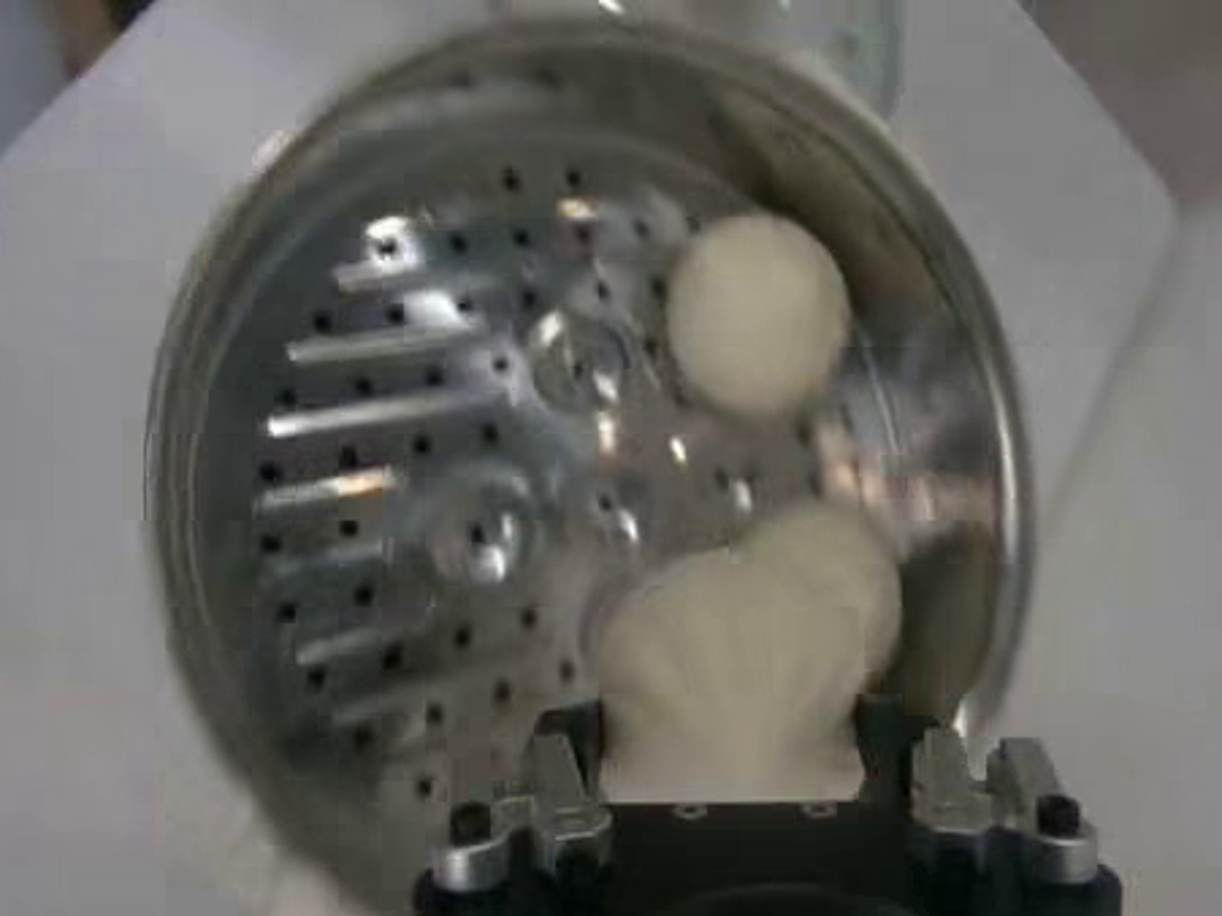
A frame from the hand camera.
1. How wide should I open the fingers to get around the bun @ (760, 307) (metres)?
0.069 metres wide.
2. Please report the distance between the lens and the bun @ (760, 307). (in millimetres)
Looks like 319 millimetres.
